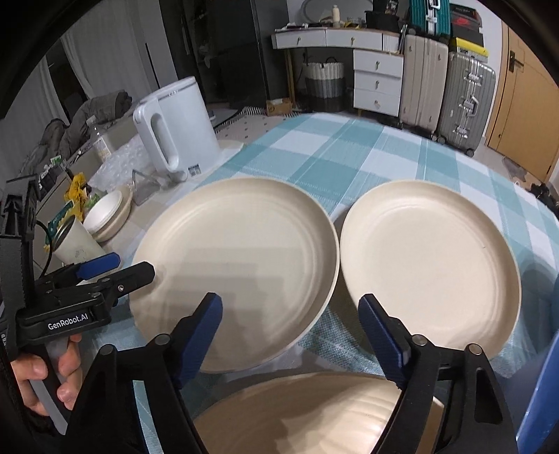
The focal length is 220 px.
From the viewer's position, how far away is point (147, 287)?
0.171 meters

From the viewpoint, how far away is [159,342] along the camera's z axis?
0.214 feet

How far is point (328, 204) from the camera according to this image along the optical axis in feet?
0.745

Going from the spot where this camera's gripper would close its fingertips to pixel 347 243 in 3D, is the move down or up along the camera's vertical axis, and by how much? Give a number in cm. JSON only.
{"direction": "up", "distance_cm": 3.5}

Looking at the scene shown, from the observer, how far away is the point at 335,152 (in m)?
0.293

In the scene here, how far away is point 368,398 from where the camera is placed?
10.1cm

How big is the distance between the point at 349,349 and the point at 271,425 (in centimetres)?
7.9

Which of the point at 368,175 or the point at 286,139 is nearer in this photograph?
the point at 368,175

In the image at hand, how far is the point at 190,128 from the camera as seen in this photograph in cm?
37.0

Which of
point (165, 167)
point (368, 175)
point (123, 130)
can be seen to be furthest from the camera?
point (123, 130)

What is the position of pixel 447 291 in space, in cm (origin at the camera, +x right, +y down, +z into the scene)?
(14.0, 4.4, 14.9)

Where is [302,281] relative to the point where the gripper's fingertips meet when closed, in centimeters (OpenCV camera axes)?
(0.9, -0.5, 4.0)

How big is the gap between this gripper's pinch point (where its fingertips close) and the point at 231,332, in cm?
6.1

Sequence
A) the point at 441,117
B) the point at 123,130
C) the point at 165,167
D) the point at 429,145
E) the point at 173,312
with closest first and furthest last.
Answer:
the point at 173,312
the point at 429,145
the point at 165,167
the point at 123,130
the point at 441,117

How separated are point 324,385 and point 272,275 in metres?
0.098

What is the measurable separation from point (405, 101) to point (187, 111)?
1.431 metres

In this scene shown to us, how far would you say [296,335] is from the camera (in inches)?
5.02

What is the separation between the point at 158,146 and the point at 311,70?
148.7 cm

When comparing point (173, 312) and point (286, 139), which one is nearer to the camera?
point (173, 312)

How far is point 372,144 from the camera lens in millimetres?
302

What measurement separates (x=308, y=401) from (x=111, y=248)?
47.4cm

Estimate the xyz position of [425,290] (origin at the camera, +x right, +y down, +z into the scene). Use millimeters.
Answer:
(116, 41, 153)

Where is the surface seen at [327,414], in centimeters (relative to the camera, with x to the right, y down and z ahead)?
(2.4, 11.2, 10.4)

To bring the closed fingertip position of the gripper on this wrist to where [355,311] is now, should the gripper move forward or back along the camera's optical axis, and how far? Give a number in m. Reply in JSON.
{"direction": "forward", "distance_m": 0.026}

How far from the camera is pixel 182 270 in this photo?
19.1 cm

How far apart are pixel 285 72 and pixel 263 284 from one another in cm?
201.2

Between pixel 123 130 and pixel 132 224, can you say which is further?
pixel 123 130
